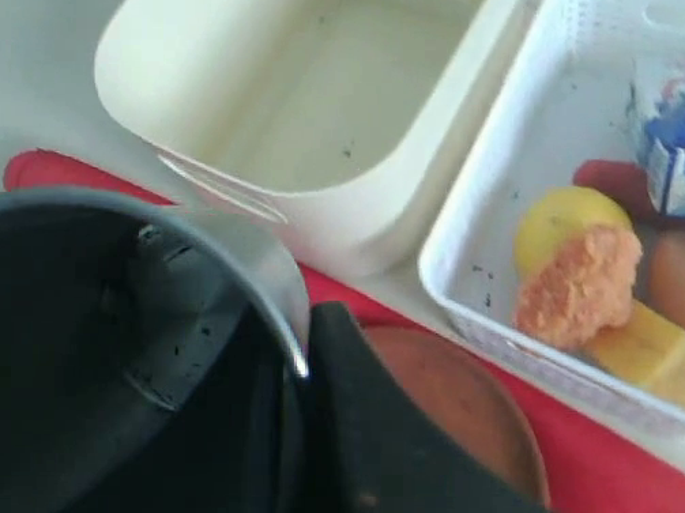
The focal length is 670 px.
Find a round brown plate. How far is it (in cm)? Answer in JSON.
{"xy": [452, 389], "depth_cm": 35.4}
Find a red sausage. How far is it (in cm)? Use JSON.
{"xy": [623, 181], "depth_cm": 36.0}
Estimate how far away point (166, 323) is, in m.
0.159
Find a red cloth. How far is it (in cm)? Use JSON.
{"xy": [603, 476], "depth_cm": 32.0}
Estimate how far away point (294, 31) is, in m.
0.499
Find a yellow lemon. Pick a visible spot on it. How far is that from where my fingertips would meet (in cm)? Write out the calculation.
Where the fingertips would meet: pixel (300, 352), depth ~ 12.0 cm
Yellow lemon: pixel (568, 211), depth ~ 33.7 cm
Ahead = object depth - fingertip depth = 33.7 - 12.0 = 21.7 cm
Right of the fingertips ~ 13.7 cm
Down from the fingertips ~ -1.0 cm
Total distance = sqrt(ahead**2 + right**2 + down**2) = sqrt(21.7**2 + 13.7**2 + (-1.0)**2) = 25.7 cm
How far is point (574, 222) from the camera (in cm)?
33.0
